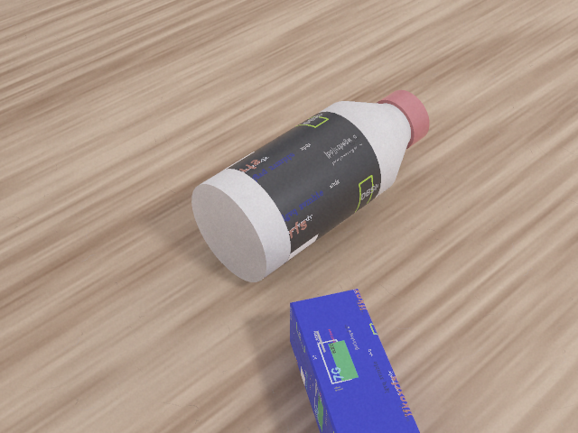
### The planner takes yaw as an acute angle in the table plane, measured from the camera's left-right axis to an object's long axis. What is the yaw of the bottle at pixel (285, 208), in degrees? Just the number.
44

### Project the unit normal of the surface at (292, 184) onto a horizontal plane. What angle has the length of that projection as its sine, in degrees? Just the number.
32

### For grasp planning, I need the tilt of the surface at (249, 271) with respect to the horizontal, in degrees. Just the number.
90

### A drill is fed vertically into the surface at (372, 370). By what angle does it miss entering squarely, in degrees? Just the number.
0

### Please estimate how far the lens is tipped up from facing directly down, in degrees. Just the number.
46

